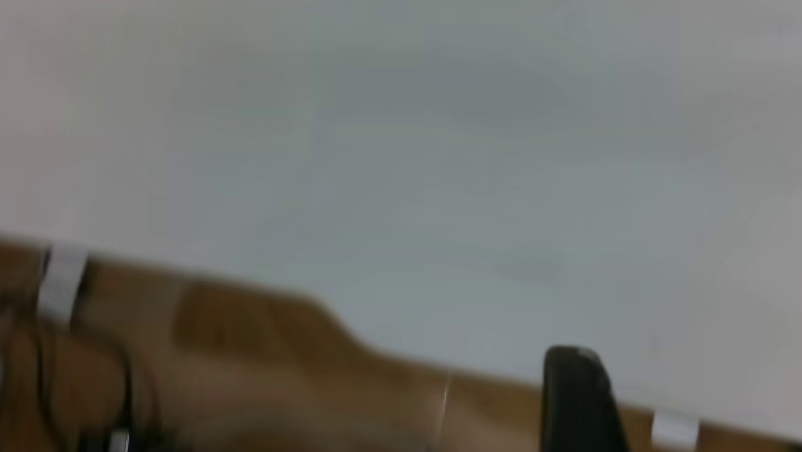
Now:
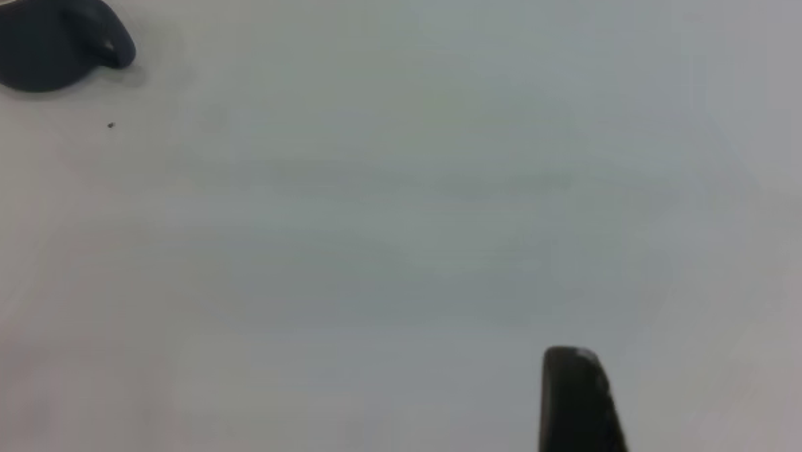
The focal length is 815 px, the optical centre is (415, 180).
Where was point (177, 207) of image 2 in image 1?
[349, 21]
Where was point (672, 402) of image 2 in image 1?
out of view
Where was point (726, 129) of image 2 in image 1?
out of view
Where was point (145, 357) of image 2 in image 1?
[315, 174]
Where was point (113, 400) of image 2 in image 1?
[284, 212]
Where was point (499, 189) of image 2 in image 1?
[703, 27]
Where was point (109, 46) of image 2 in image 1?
out of view
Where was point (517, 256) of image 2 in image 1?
[715, 108]
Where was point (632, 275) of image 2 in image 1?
out of view
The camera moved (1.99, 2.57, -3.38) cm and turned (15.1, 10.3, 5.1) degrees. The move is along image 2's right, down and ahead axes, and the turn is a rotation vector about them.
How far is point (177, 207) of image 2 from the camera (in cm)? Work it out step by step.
In image 1: (349, 21)
Lens distortion: small
Without the rotation = (349, 21) rotated by (-15.1, -10.3, -5.1) degrees = (195, 250)
Disparity in y = 250 − 207 = 43 px
Pixels from centre = 250 − 180 = 70 px
Depth = (focal length × move down − pixels from centre × move ahead) ÷ disparity = (815 × 2.57 − 70 × (-3.38)) ÷ 43 = (2094.55 − (-236.6)) ÷ 43 = 2331.15 ÷ 43 = 54.2 cm
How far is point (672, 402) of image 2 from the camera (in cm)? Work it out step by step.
In image 1: out of view, so can't triangulate
Depth by eye ≈ 46.5 cm
